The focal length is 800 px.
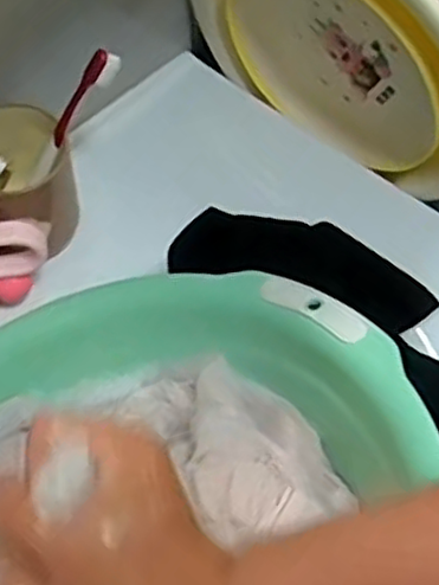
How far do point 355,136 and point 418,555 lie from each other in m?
0.459

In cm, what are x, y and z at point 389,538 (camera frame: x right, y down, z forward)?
(6.7, 9.5, 32.3)

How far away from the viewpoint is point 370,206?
0.660 metres

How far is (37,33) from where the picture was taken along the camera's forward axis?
79.8 cm

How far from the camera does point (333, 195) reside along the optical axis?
66.1 centimetres

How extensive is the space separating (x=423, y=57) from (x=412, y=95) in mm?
80

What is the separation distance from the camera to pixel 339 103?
679 mm

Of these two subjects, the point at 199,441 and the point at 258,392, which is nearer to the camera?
the point at 199,441

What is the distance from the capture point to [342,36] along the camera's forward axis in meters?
0.609

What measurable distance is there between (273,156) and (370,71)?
0.112 m

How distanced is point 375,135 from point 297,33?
0.365ft

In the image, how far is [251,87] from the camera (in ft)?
2.341

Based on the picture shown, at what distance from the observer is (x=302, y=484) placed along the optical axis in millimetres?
494

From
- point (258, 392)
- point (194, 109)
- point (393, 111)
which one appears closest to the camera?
point (258, 392)

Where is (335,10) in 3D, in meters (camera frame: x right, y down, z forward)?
(0.089, -0.216, 0.590)

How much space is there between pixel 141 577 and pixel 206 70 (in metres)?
0.528

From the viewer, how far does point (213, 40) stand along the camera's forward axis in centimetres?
70.9

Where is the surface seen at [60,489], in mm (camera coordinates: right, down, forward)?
(-59, 73, 311)

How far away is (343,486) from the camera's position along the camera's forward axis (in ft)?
1.801

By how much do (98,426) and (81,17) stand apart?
1.855 ft

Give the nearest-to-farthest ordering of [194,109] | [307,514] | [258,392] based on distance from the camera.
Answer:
[307,514]
[258,392]
[194,109]

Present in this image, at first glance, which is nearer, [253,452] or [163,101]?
[253,452]

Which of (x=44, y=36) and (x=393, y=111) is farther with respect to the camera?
(x=44, y=36)
